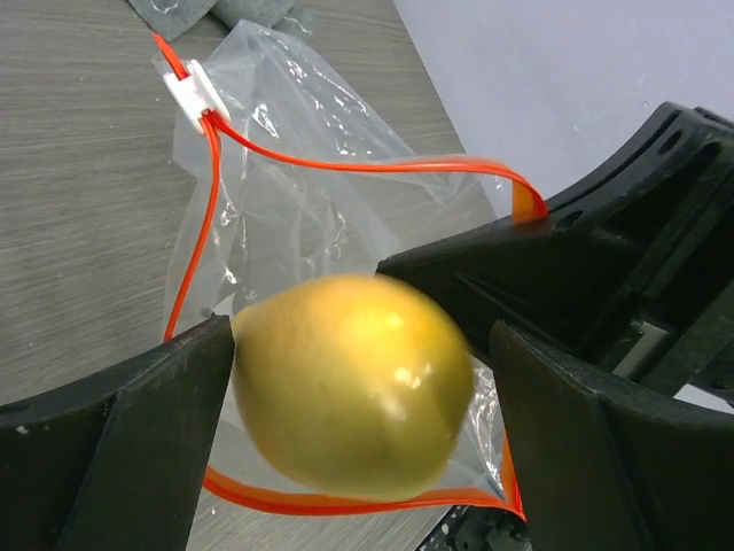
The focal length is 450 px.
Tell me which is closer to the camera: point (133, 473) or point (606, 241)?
point (133, 473)

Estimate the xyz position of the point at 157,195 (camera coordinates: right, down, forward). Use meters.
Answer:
(-0.160, -0.062, 0.340)

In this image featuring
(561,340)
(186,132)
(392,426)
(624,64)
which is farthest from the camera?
(624,64)

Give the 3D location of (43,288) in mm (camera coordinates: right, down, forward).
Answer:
(-200, 7, 274)

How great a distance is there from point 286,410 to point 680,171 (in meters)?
0.123

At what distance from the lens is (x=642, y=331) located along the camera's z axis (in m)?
0.125

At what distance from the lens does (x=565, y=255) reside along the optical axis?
0.473ft

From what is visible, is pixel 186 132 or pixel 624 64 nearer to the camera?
pixel 186 132

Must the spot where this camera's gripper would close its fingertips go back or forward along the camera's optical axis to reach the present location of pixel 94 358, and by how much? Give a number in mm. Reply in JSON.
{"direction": "forward", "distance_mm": 130}

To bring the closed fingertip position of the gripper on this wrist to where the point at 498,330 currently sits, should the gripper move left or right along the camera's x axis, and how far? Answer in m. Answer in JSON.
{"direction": "right", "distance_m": 0.043}

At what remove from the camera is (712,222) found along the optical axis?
115 millimetres

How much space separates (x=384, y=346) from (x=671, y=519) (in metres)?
0.077

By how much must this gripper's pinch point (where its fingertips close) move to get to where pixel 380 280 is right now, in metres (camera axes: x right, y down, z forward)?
(0.007, -0.016, 0.006)

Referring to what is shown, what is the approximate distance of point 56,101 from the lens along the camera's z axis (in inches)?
12.42

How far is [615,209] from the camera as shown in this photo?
126mm

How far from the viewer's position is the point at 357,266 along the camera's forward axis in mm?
445

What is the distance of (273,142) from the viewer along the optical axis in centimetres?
42.9

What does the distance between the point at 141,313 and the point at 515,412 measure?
10.50 inches

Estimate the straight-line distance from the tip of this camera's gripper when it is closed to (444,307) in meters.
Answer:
0.042

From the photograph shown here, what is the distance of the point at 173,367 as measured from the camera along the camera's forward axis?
0.340 feet

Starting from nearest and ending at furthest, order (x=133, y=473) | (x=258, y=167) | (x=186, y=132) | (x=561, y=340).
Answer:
(x=133, y=473) → (x=561, y=340) → (x=186, y=132) → (x=258, y=167)

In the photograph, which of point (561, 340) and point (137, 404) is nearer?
point (137, 404)

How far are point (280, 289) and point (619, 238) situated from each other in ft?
0.959

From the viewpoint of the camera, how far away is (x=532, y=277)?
15.4cm

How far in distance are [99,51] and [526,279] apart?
37.3cm

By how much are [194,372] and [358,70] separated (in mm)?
521

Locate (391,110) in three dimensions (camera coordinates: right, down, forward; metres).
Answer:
(0.031, -0.212, 0.571)
